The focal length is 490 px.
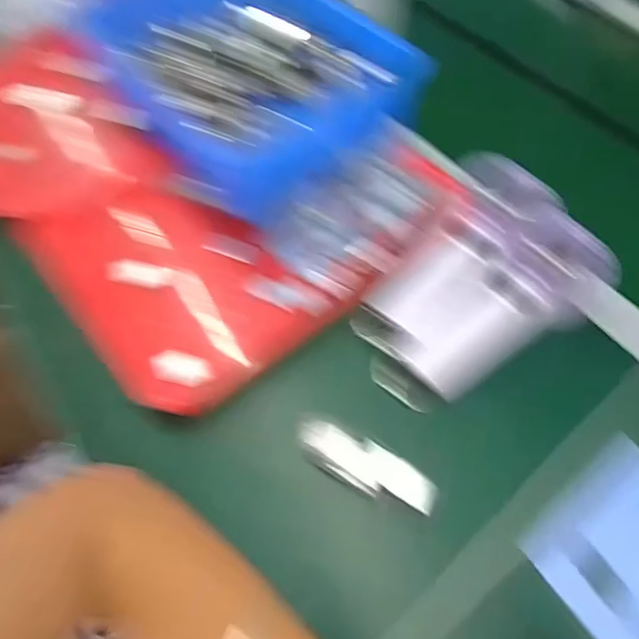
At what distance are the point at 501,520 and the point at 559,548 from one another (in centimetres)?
3.9

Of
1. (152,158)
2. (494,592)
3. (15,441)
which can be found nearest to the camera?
(494,592)

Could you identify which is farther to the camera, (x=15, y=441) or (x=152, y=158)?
(x=15, y=441)

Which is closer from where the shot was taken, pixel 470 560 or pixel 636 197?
pixel 470 560

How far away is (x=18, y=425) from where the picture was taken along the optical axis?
2.628 feet

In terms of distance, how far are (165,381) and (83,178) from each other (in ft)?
0.981

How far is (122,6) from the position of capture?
22.19 inches

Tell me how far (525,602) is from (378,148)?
38.8 cm

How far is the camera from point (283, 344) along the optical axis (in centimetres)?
41.1

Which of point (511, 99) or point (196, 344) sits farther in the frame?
point (511, 99)

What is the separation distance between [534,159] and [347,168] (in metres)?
0.429

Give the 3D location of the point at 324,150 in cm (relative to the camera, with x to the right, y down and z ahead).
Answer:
(0.5, -16.6, 47.4)

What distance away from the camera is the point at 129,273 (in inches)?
17.74

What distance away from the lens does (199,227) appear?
0.497 meters

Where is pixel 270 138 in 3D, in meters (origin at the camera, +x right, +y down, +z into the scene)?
(-0.047, -0.175, 0.471)

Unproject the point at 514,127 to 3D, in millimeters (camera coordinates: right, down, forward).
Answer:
(307, -302, 747)

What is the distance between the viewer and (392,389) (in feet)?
1.269

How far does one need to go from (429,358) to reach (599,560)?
17.2cm

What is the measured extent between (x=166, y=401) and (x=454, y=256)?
9.79 inches

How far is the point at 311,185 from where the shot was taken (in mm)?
467

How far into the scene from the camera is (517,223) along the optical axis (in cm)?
39.5

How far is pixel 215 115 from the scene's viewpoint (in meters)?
0.460

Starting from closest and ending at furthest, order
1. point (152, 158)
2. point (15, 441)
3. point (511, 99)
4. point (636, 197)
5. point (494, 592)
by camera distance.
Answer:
point (494, 592)
point (152, 158)
point (636, 197)
point (511, 99)
point (15, 441)
